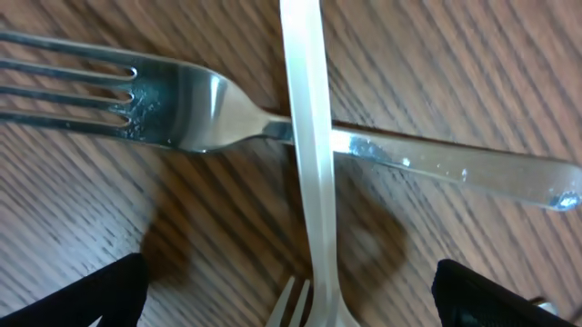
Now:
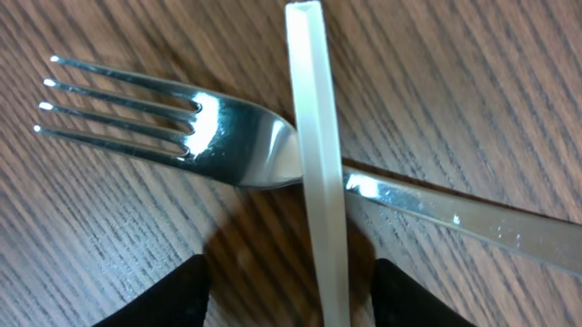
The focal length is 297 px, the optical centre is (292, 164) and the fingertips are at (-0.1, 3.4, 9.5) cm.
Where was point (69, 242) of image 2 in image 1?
[17, 230]
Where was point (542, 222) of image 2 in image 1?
[484, 155]
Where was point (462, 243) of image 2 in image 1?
[415, 184]
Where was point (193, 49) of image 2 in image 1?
[119, 11]
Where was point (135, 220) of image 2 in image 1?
[87, 199]
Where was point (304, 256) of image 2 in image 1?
[266, 214]
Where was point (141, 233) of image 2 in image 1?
[95, 213]
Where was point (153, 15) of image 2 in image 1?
out of view
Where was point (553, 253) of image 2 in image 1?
[496, 183]
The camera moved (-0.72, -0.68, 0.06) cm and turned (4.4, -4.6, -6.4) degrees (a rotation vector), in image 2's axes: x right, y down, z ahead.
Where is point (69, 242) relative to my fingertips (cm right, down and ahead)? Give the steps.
Match in image 1: (17, 230)
Lens distortion: small
With the camera's turn undone = (17, 230) rotated by (-4.4, 4.6, 6.4) degrees = (48, 221)
Disparity in x = 48 - 69 = -21 px
Pixels from centre = 48 - 292 = -244 px
Depth = (focal length * move right - pixels from centre * move ahead) / disparity = (297 * (-0.72) - (-244) * 0.06) / (-21) = (-213.84 - (-14.64)) / (-21) = -199.2 / (-21) = 9.5 cm
Right of the camera = (x - centre x) * depth / focal length = (69 - 292) * 9.5 / 297 = -7.1 cm
Down from the camera = (y - centre y) * depth / focal length = (242 - 164) * 9.5 / 297 = 2.5 cm
Offset = (right, down, depth) - fingertips = (-7.1, 2.5, 9.5) - (-0.1, 3.4, 9.5) = (-7.0, -0.9, 0.0) cm
Is that point where the fingertips would close? no
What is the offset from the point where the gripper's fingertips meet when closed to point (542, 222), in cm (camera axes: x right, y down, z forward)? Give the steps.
Match in image 1: (484, 155)
Lens distortion: small
With the camera's turn undone = (484, 155) rotated by (-4.4, 4.6, 6.4) degrees = (519, 202)
Disparity in x = 519 - 542 = -23 px
Pixels from centre = 519 - 292 = 227 px
Depth = (focal length * move right - pixels from centre * move ahead) / disparity = (297 * (-0.72) - 227 * 0.06) / (-23) = (-213.84 - 13.62) / (-23) = -227.46 / (-23) = 9.9 cm
Right of the camera: about 8.5 cm
Down from the camera: about 2.0 cm
Offset = (right, down, depth) - fingertips = (8.5, 2.0, 9.9) - (-0.1, 3.4, 9.5) = (8.6, -1.4, 0.4) cm
Is that point where the fingertips would close? no
